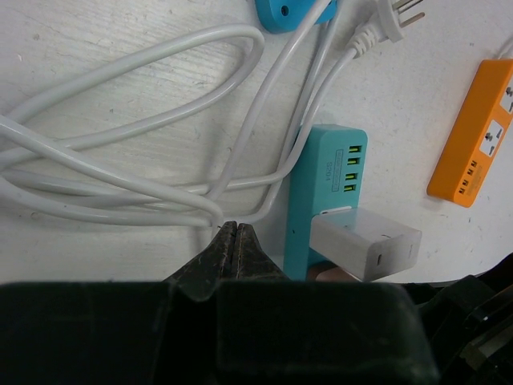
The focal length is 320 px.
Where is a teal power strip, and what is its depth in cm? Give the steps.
Pixel: (326, 176)
Edge pixels: (289, 198), (351, 207)
Size in the image = sqrt((351 - 289)^2 + (207 - 198)^2) = 63 px
True size: about 5.1 cm
Depth = focal length * true size / size in the image = 320 * 5.1 / 63 = 25.9 cm
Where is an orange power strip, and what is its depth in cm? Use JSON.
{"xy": [485, 118], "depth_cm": 32.5}
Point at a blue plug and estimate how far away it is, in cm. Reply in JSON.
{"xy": [280, 16], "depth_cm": 19.6}
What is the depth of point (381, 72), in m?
0.273
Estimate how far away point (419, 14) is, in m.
0.251
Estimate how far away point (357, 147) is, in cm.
24.3
